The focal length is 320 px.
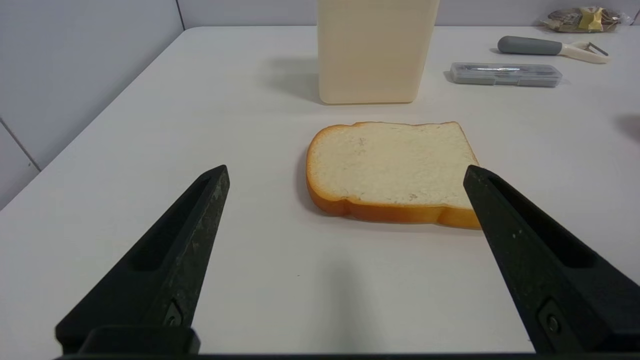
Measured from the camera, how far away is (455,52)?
48.0cm

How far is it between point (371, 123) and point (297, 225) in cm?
12.0

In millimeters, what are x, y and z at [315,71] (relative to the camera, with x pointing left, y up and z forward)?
(6, 146, 425)

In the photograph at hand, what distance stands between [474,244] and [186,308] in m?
0.19

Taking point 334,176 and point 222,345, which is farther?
point 334,176

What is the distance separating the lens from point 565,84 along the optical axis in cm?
39.4

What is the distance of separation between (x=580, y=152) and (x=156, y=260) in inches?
13.90

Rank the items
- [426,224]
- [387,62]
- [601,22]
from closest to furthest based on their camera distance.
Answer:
1. [426,224]
2. [387,62]
3. [601,22]

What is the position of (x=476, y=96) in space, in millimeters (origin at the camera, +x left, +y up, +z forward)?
(-182, 100, 372)

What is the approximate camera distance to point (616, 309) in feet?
0.21

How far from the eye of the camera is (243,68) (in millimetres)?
435

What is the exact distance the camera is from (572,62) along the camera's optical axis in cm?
44.5

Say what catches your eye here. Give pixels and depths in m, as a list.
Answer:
- white box (372, 50): 0.313 m

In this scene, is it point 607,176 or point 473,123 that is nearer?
point 607,176

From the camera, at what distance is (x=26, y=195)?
0.25m

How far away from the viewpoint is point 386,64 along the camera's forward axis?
32.4cm

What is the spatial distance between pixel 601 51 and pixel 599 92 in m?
0.13

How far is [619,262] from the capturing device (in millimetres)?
204
